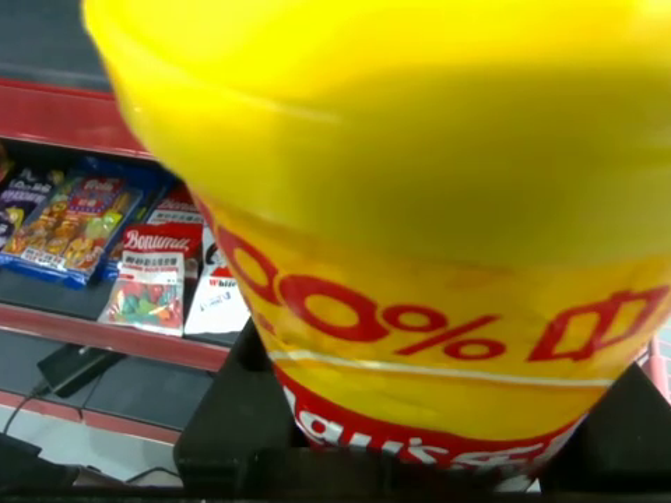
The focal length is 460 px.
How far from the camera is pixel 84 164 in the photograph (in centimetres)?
84.1

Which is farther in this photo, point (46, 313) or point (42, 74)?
point (46, 313)

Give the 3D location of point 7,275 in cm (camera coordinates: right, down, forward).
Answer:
(-50.1, 3.8, 75.8)

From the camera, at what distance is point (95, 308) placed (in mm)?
712

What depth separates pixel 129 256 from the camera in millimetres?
720

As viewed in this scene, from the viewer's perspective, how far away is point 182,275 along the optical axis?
69.3cm

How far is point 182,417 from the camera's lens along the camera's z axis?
1.008 metres

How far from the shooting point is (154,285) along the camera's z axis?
697mm

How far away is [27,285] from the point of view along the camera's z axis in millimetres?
746

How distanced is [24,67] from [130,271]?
16.47 inches

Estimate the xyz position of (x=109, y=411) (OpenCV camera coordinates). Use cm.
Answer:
(-47.9, 34.5, 103.3)

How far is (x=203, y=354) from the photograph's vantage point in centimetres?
67.4

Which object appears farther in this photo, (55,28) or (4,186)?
(4,186)

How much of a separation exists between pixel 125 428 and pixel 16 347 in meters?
0.308

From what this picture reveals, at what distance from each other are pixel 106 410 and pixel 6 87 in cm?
87.9

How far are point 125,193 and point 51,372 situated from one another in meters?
0.513
